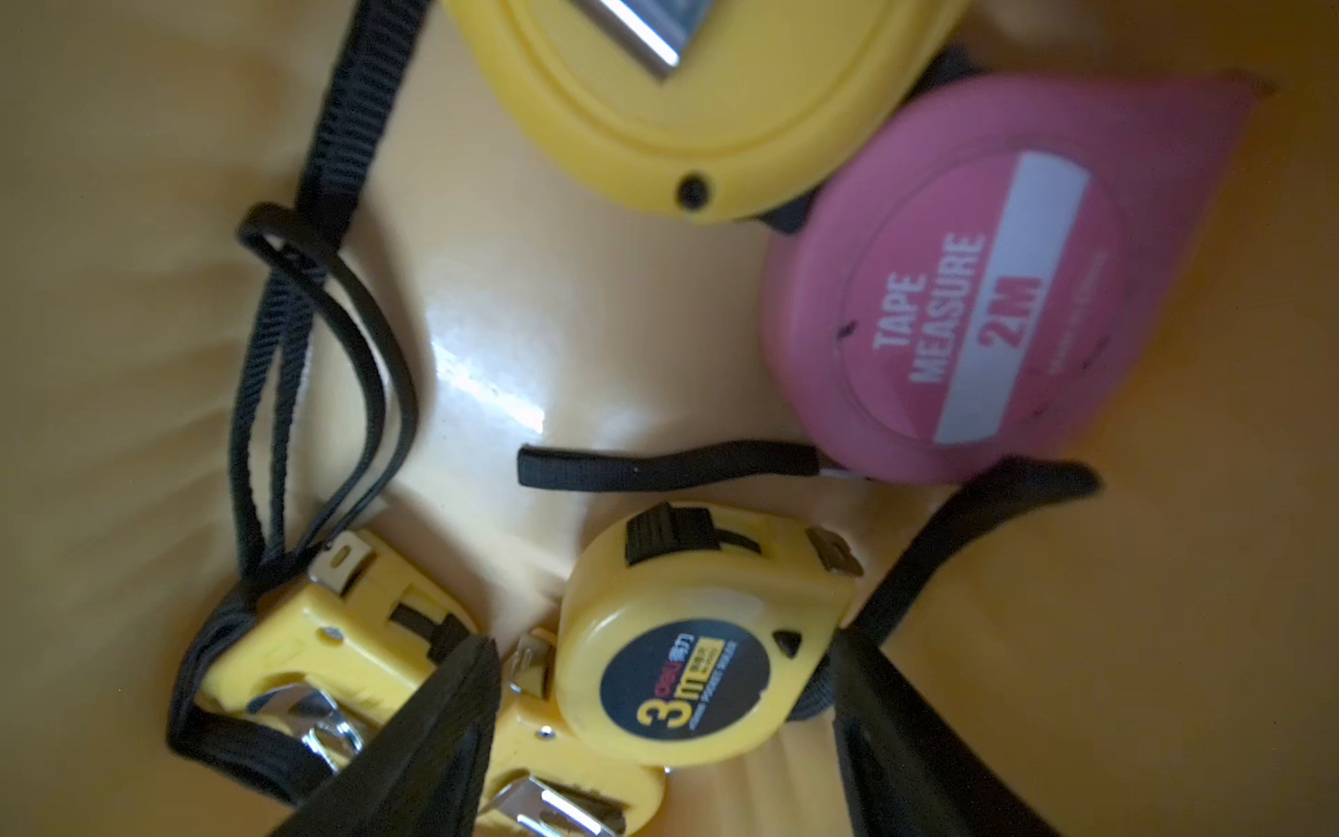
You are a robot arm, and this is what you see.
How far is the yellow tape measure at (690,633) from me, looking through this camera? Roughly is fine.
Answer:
101 millimeters.
